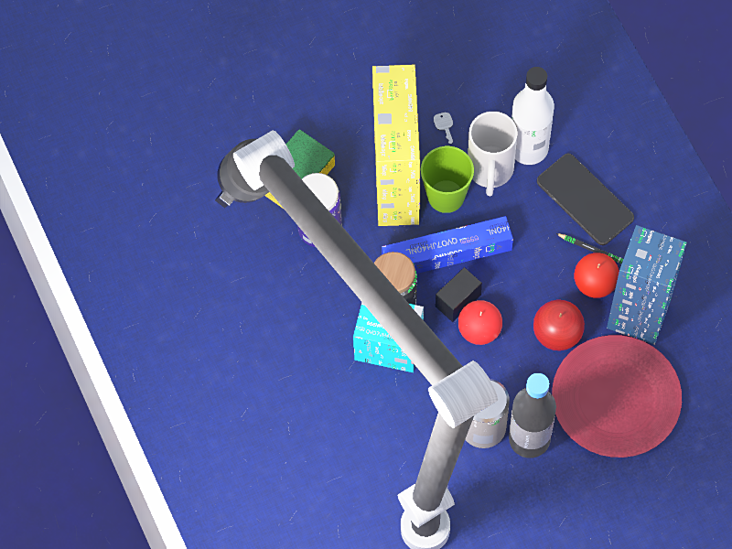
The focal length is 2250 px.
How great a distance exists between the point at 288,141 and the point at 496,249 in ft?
1.164

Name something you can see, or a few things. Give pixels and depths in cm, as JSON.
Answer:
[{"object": "mug", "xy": [492, 149], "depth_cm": 341.7}]

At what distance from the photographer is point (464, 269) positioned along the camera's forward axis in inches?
129.53

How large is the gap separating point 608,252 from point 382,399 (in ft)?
1.343

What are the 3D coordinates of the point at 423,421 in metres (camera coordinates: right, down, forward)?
(0.083, 0.213, 3.254)

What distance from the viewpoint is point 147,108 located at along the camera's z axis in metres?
3.459

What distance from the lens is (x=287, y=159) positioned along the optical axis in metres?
2.788

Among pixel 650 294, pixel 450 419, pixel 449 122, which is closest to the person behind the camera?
pixel 450 419

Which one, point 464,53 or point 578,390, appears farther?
point 464,53

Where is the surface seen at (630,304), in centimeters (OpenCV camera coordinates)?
(37.7, 4.2, 319.2)

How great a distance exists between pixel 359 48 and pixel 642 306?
64.4 centimetres

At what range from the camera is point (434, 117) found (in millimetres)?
3441

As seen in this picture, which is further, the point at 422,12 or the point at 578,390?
the point at 422,12

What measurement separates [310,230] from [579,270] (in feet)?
2.324

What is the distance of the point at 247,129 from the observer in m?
3.442

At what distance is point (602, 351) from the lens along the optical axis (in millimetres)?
3279

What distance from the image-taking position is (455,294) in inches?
128.95

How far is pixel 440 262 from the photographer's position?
10.913 feet
